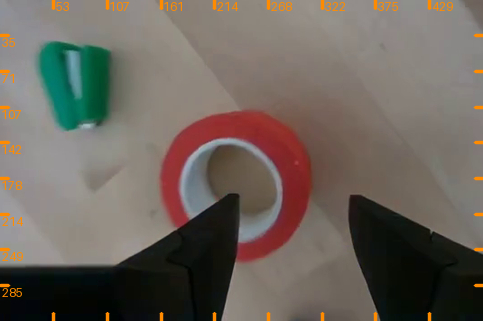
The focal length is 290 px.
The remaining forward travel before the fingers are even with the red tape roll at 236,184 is 3.4 cm.
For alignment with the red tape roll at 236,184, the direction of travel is left.
